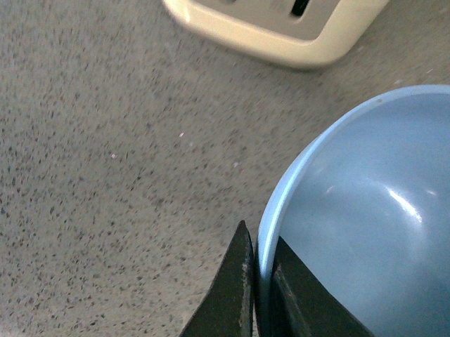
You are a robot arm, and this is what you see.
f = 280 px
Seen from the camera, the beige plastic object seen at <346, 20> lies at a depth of 153 millimeters.
